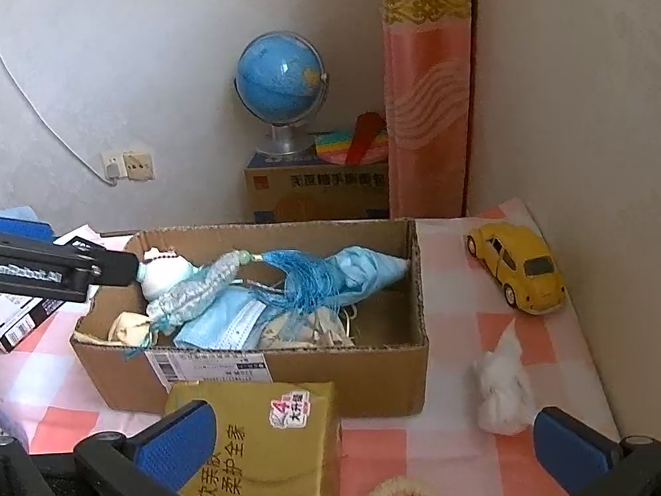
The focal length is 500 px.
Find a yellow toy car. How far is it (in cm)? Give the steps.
Pixel: (513, 253)
Edge pixels: (497, 281), (546, 245)
Size in the image = √((546 − 497)² + (281 − 245)²) = 61 px
True size ≈ 5.1 cm
Distance = focal length × true size / size in the image = 500 × 5.1 / 61 = 41.8 cm
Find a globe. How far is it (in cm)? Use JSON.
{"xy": [280, 78], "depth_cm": 96.2}
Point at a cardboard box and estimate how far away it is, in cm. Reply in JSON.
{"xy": [380, 376], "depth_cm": 28.0}
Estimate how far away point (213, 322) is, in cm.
32.7
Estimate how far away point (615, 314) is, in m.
0.313
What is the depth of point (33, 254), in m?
0.166
